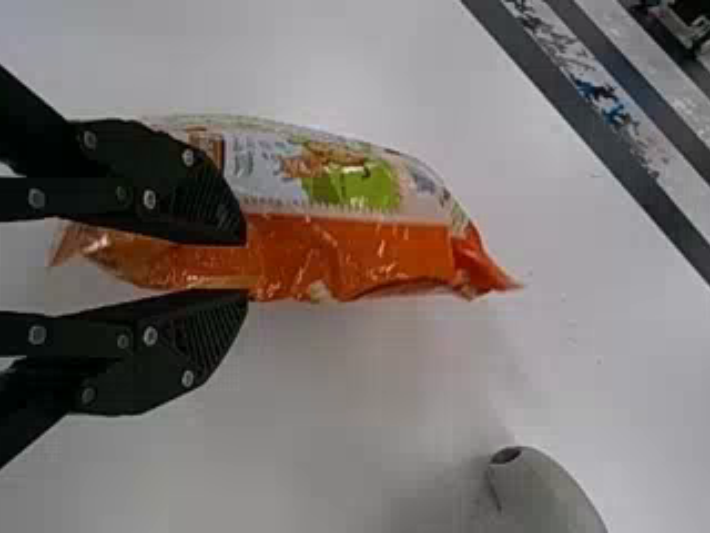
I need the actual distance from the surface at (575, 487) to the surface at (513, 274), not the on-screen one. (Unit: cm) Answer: 19.7 centimetres
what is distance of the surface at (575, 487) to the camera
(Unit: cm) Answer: 21.8 centimetres
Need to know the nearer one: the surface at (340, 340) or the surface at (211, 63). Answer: The surface at (340, 340)
